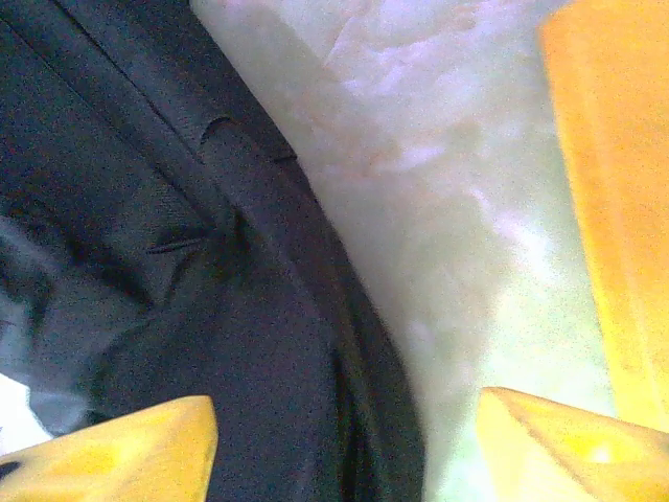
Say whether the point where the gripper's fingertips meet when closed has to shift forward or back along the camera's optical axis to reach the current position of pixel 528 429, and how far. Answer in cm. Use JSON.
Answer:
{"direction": "back", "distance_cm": 2.3}

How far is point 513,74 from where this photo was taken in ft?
0.43

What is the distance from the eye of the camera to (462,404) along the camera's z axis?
15.7 centimetres

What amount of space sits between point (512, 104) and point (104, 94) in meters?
0.20

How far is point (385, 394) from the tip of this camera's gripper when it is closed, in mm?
75

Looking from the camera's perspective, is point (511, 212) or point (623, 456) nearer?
point (623, 456)

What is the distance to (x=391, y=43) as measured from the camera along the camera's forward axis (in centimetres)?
15.6

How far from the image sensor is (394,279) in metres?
0.17

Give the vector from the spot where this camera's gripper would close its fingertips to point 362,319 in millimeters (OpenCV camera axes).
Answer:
(8, -8, 76)

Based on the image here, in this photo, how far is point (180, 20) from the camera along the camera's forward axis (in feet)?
0.69

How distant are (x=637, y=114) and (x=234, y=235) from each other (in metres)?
0.17

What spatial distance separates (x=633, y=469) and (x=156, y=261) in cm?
21.6

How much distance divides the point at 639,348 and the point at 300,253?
115 millimetres

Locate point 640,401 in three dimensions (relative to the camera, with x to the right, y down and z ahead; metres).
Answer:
(0.093, 0.046, 0.124)

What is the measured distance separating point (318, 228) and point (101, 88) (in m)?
0.15

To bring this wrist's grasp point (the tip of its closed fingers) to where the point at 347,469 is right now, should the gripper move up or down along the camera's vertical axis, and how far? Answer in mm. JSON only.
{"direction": "down", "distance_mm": 51}

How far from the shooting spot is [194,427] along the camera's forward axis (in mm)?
83

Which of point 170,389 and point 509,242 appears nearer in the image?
point 509,242

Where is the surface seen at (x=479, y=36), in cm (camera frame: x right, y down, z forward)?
(4.8, -7.3, 13.7)

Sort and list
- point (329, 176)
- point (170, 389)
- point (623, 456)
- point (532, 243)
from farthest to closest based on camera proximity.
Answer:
point (170, 389)
point (329, 176)
point (532, 243)
point (623, 456)

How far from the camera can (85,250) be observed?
233 millimetres

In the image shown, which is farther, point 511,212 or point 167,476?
point 511,212

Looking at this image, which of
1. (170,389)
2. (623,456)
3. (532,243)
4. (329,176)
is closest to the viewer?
(623,456)

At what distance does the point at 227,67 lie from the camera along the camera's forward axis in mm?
205

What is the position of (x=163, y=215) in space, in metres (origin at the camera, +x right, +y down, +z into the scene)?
(-0.093, -0.019, 0.216)

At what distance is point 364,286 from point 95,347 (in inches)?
6.40

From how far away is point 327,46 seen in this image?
0.568 ft
